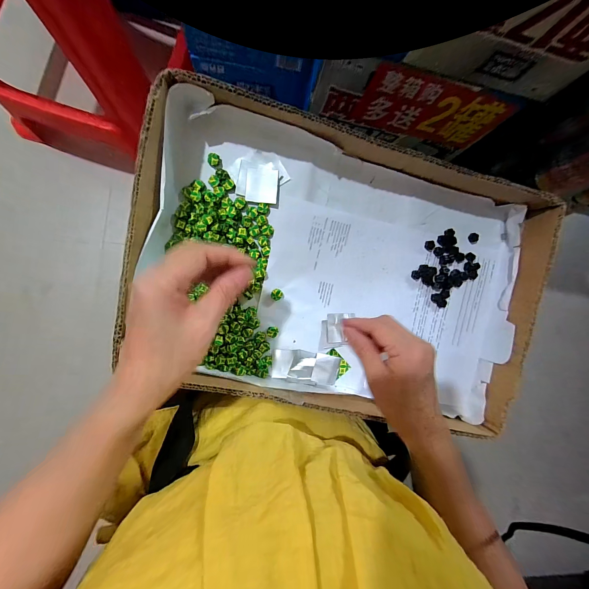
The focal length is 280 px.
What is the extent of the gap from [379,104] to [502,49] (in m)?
0.138

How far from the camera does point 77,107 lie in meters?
0.675

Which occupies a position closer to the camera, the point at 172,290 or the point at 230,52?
the point at 172,290

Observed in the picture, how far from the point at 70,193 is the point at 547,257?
89.4 centimetres

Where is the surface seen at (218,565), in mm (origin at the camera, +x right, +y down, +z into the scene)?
(-34, 122, 124)

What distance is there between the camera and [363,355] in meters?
0.265

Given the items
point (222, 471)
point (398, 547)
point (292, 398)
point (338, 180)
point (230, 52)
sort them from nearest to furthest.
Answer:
point (398, 547)
point (222, 471)
point (292, 398)
point (338, 180)
point (230, 52)

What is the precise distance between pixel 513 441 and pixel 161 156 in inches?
64.82

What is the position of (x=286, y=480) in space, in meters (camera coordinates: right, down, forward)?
(-0.005, 0.113, 0.168)

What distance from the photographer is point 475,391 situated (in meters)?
0.361

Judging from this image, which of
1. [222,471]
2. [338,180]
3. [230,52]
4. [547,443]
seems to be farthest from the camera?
[547,443]

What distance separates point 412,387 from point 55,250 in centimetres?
80.7

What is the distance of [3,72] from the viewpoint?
573 mm

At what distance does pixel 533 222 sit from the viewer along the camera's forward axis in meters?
0.325

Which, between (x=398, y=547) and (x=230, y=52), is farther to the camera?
(x=230, y=52)

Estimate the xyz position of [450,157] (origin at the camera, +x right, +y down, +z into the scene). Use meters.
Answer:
(0.273, -0.239, 0.482)

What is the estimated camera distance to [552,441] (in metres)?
1.123

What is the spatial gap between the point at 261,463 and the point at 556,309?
3.890 ft

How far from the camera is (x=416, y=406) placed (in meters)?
0.231

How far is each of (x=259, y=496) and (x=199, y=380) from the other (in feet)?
0.462

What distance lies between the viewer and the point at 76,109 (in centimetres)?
67.0

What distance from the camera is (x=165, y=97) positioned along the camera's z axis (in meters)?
0.238

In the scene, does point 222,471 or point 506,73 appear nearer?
point 222,471
